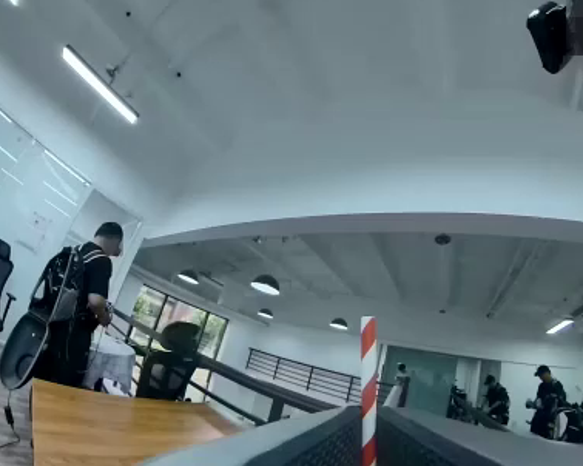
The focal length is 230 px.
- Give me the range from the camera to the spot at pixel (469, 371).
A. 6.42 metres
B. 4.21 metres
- B.
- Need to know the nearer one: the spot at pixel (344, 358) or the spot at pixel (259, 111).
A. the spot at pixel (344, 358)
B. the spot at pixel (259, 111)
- B.
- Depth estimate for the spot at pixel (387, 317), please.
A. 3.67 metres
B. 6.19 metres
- B.
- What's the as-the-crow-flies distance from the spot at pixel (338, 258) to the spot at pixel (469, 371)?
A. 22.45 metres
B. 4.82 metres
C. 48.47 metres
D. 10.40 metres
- B.
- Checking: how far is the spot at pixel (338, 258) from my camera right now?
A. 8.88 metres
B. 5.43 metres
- B.
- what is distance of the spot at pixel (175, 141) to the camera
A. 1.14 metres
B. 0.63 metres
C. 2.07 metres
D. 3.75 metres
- D.
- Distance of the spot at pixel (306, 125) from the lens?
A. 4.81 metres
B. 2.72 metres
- B.
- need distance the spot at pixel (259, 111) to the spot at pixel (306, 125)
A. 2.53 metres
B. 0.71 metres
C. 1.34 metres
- B.
